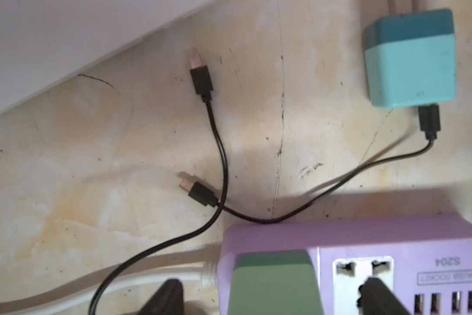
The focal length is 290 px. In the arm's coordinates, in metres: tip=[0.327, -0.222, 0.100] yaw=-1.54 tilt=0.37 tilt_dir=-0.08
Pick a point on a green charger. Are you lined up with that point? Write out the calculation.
Green charger: pixel (274, 313)
Where the gripper would land: (263, 198)
Offset right in the picture ≈ 0.002 m
Offset up in the picture ≈ -0.018 m
Picture right, in the arm's axes = (cos(yaw), sin(yaw)) = (cos(-1.54), sin(-1.54)) = (0.031, -1.000)
Picture up, in the arm's axes = (-sin(yaw), cos(yaw)) = (1.000, 0.031)
Move = offset right × picture right + offset up × picture up = 0.002 × (0.031, -1.000) + (-0.018) × (1.000, 0.031) = (-0.018, -0.003) m
Goal = tip + move = (0.327, -0.222) + (-0.018, -0.003) = (0.309, -0.225) m
Length of the move = √((-0.018)² + (-0.003)²) = 0.018 m
Lined up (within 0.02 m)? 0.018 < 0.02, so yes
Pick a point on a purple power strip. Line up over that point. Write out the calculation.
Purple power strip: pixel (435, 255)
Where the gripper would land: (263, 198)
Offset right in the picture ≈ 0.093 m
Offset up in the picture ≈ -0.021 m
Picture right, in the arm's axes = (cos(yaw), sin(yaw)) = (cos(-1.54), sin(-1.54)) = (0.031, -1.000)
Picture up, in the arm's axes = (-sin(yaw), cos(yaw)) = (1.000, 0.031)
Move = offset right × picture right + offset up × picture up = 0.093 × (0.031, -1.000) + (-0.021) × (1.000, 0.031) = (-0.018, -0.094) m
Goal = tip + move = (0.327, -0.222) + (-0.018, -0.094) = (0.309, -0.316) m
Length of the move = √((-0.018)² + (-0.094)²) = 0.096 m
Lined up already (within 0.02 m)? 0.096 ≥ 0.02, so no
